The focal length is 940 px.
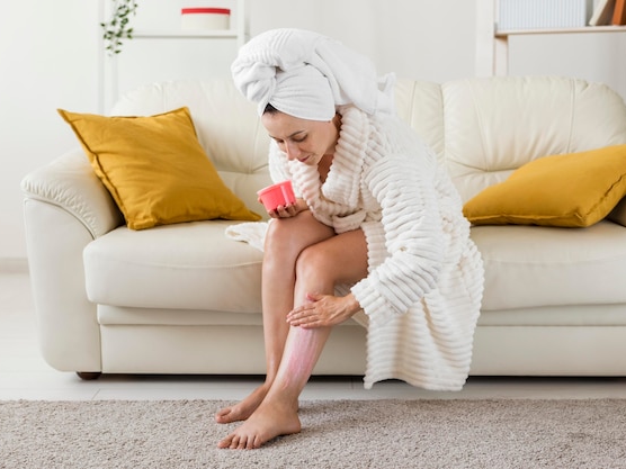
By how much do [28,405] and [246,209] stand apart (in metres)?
0.86

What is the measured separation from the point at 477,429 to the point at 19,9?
9.83 feet

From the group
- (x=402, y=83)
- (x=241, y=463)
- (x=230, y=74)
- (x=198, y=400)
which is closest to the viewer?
(x=241, y=463)

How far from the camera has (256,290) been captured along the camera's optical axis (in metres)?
2.29

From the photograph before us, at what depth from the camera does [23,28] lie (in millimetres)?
4123

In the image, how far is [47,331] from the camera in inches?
95.1

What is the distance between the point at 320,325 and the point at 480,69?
6.52ft

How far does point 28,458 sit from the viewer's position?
1877mm

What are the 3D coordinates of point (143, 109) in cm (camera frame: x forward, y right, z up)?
(298, -54, 40)

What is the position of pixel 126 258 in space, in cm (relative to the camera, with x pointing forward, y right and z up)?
(232, -46, -6)

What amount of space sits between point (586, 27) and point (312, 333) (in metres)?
2.14

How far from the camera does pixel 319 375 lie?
2465 millimetres

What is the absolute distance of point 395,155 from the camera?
2.05m

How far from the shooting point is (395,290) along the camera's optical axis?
6.44 feet

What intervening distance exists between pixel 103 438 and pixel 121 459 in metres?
0.15

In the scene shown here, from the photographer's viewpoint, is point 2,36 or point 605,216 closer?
point 605,216

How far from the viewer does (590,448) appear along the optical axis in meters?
1.93

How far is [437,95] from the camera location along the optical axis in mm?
2994

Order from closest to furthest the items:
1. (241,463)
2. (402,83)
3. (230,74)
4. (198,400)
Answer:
(241,463)
(198,400)
(402,83)
(230,74)

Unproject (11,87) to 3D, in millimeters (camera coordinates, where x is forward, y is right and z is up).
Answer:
(4159, -1332, 652)

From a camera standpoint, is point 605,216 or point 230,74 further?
point 230,74

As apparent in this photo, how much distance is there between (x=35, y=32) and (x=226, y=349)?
7.60 ft

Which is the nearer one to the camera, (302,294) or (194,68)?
(302,294)
